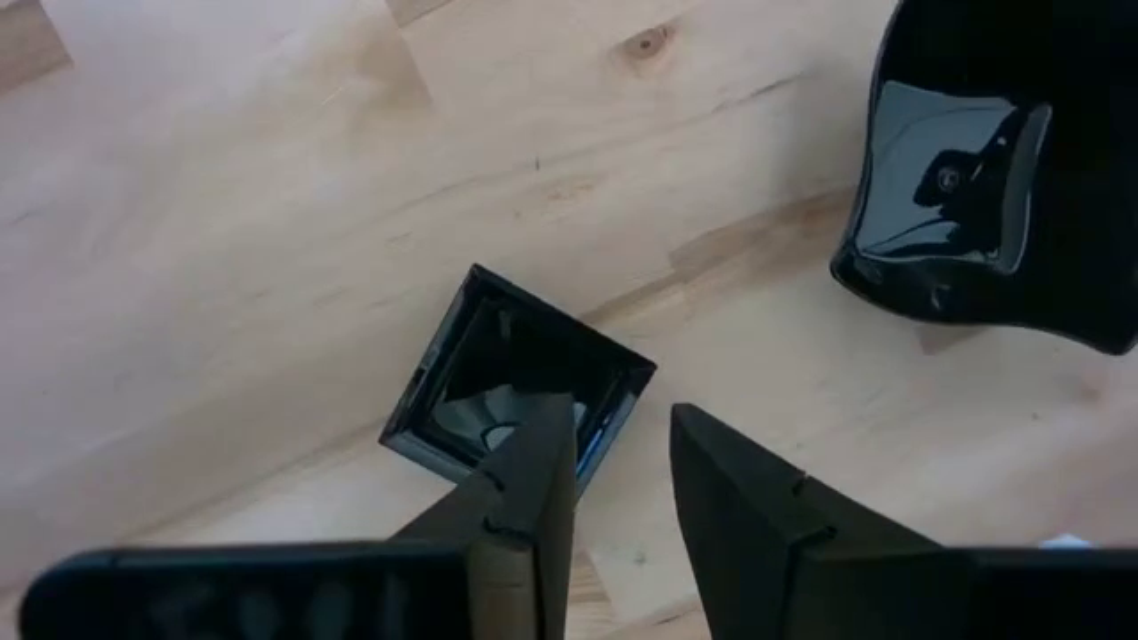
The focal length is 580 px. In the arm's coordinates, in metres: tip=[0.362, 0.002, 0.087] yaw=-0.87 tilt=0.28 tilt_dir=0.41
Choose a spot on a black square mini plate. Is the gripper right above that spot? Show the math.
Black square mini plate: at (511, 352)
Spot straight below the gripper: (590, 370)
Error right in the image: about -0.025 m
Error up in the image: about 0.005 m
Image right, in the arm's axes = (cos(yaw), sin(yaw)) = (cos(-0.87), sin(-0.87)) = (0.645, -0.764)
Image up, in the arm's axes = (-sin(yaw), cos(yaw)) = (0.764, 0.645)
Move = error right * image right + error up * image up = -0.025 * (0.645, -0.764) + 0.005 * (0.764, 0.645) = (-0.012, 0.022) m
New position = tip + move = (0.362, 0.002) + (-0.012, 0.022) = (0.350, 0.024) m
Distance to move = sqrt((-0.012)^2 + 0.022^2) = 0.025 m
Lined up (within 0.02 m)? 0.025 >= 0.02, so no
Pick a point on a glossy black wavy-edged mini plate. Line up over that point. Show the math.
Glossy black wavy-edged mini plate: at (989, 240)
Spot straight below the gripper: (590, 370)
Error right in the image: about 0.120 m
Error up in the image: about 0.039 m
Image right, in the arm's axes = (cos(yaw), sin(yaw)) = (cos(-0.87), sin(-0.87)) = (0.645, -0.764)
Image up, in the arm's axes = (-sin(yaw), cos(yaw)) = (0.764, 0.645)
Move = error right * image right + error up * image up = 0.120 * (0.645, -0.764) + 0.039 * (0.764, 0.645) = (0.107, -0.067) m
New position = tip + move = (0.362, 0.002) + (0.107, -0.067) = (0.469, -0.065) m
Distance to move = sqrt(0.107^2 + (-0.067)^2) = 0.126 m
Lined up before the move (within 0.02 m)? 0.126 >= 0.02, so no
